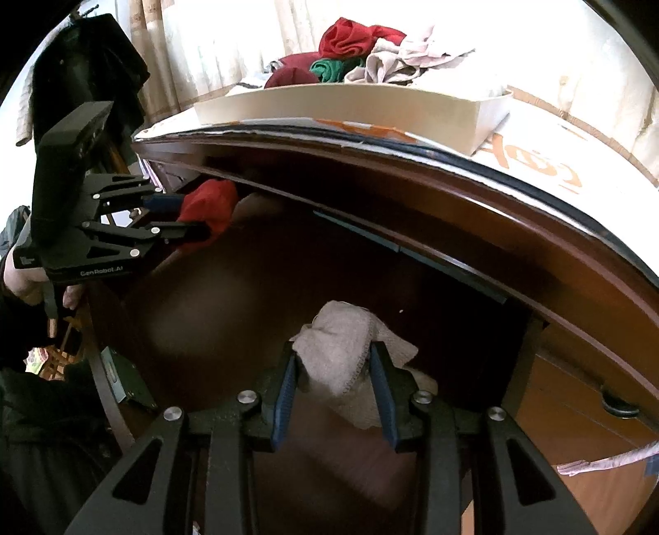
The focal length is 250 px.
(1) depth of the point at (149, 351)
No need to be exact.
Solution: 22 centimetres
(2) what is distance of the point at (408, 136) to the camera
No need to be exact.
Solution: 10 centimetres
(3) Which one is more distant from the lens: the point at (505, 284) or the point at (120, 303)?
Solution: the point at (120, 303)
(4) depth from camera for the point at (400, 154)
No need to be exact.
Solution: 11 centimetres
(5) Let me know the depth of the point at (228, 334). No need to be exact.
Solution: 23 centimetres
